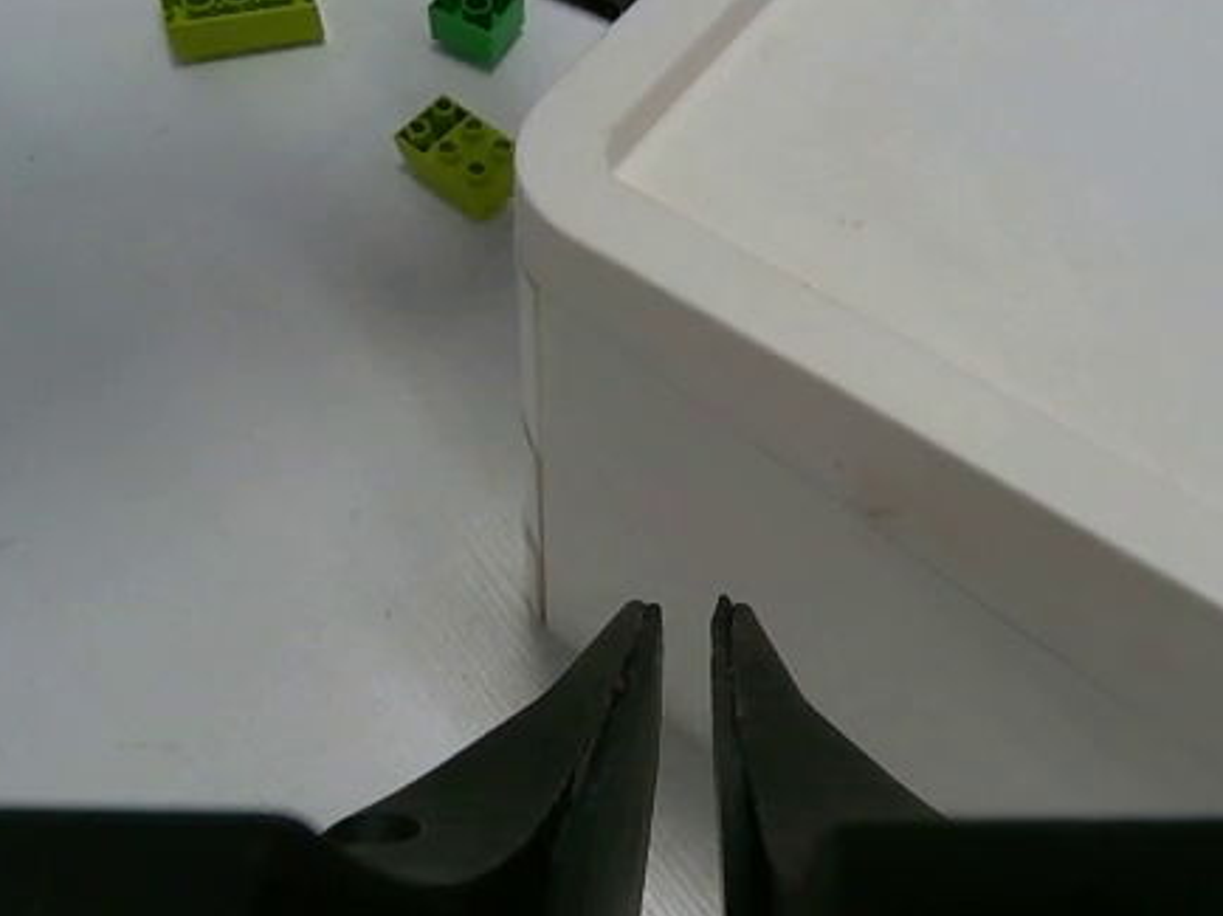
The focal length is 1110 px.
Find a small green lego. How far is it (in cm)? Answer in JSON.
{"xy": [455, 153], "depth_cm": 46.3}
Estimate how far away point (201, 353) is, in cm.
43.4
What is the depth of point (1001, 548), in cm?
18.6
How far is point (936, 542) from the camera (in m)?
0.196
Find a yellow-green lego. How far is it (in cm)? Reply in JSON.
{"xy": [235, 9], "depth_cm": 47.9}
